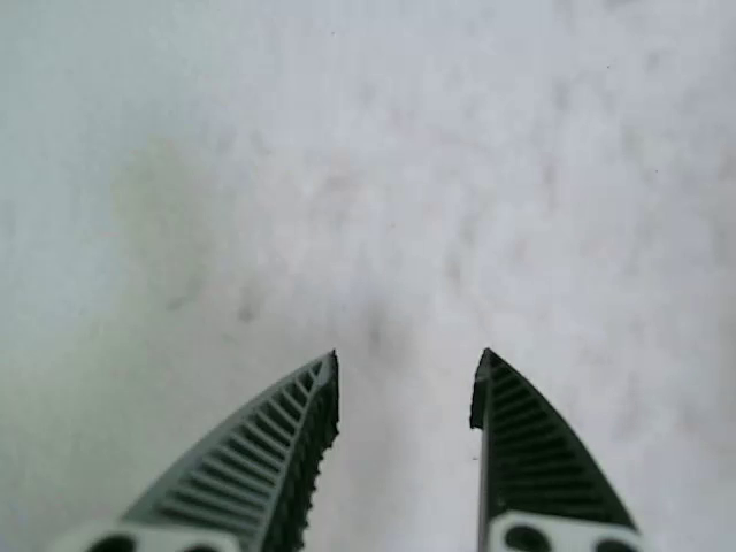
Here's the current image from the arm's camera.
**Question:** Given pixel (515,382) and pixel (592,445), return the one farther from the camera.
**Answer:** Pixel (592,445) is deeper.

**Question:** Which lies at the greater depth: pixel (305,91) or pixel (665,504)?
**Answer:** My answer is pixel (305,91).

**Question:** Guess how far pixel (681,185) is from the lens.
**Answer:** Pixel (681,185) sits about 13.5cm away.

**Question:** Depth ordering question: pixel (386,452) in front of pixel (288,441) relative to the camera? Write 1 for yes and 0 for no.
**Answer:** 0

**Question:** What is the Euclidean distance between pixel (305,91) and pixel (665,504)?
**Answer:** The distance is about 14.7cm.

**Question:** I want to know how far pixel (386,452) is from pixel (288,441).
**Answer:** They're about 5.2cm apart.

